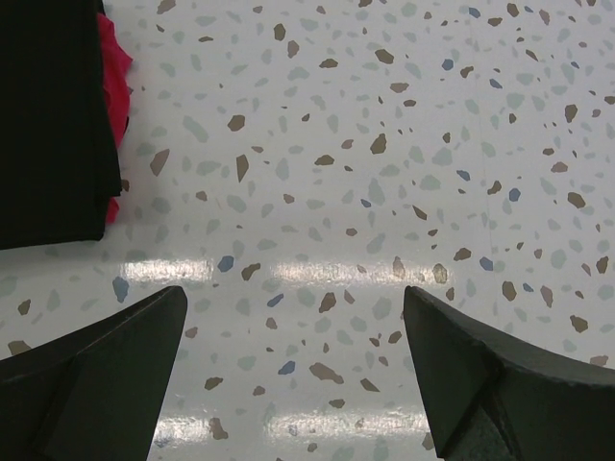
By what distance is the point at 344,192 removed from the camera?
0.357m

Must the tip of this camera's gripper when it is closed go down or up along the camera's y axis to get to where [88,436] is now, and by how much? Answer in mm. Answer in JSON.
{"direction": "down", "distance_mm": 21}

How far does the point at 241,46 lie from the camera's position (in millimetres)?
376

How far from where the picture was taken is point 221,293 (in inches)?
12.70

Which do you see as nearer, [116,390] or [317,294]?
[116,390]

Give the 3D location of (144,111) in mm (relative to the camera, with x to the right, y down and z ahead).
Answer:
(-158, -114, 348)

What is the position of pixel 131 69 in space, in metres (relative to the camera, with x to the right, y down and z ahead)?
(-0.175, -0.157, 0.355)

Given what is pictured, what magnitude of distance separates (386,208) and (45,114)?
0.281 meters

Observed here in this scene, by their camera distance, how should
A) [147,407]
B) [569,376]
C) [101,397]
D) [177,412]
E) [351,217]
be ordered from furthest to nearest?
[351,217] > [177,412] > [147,407] > [101,397] > [569,376]

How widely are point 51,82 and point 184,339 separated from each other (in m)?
0.216

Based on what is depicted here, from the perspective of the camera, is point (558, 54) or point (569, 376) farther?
point (558, 54)

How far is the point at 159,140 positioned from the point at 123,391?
29.1 cm

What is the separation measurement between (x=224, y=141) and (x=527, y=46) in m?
0.360

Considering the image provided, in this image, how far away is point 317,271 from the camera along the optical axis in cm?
33.8

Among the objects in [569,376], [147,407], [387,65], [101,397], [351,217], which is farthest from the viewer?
[387,65]

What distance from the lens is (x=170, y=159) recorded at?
1.120 ft

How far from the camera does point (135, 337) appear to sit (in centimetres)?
10.5

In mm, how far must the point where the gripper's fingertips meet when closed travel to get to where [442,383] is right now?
64

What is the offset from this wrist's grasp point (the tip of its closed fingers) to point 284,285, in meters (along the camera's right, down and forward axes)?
(-0.017, 0.022, 0.183)

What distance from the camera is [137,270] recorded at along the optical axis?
0.317 m

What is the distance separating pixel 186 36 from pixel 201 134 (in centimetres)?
10.7

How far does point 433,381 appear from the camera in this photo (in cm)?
11.4

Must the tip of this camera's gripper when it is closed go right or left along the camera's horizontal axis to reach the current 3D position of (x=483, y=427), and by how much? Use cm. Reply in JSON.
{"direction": "right", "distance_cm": 4.6}

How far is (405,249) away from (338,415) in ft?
0.520

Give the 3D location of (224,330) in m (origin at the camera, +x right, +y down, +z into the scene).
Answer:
(-0.076, 0.082, 0.316)

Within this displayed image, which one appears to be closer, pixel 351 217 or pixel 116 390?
pixel 116 390

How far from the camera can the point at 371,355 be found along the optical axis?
0.328m
